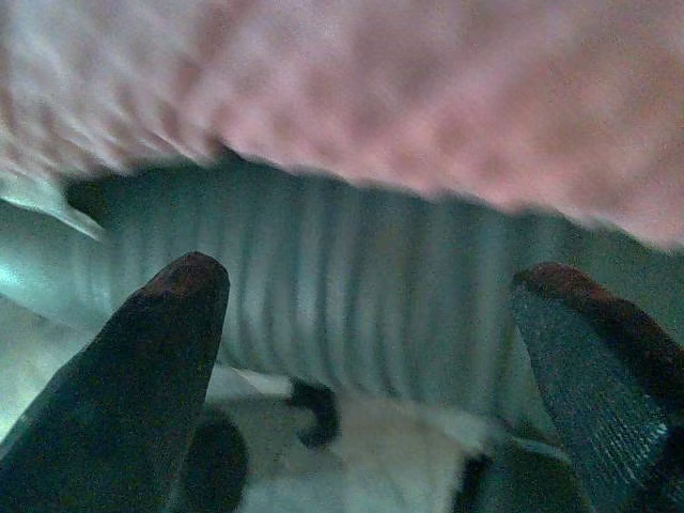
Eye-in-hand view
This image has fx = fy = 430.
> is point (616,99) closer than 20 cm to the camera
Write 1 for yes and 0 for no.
1
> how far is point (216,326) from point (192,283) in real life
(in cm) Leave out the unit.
1.1
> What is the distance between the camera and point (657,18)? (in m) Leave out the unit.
0.084
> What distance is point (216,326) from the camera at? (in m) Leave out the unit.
0.088
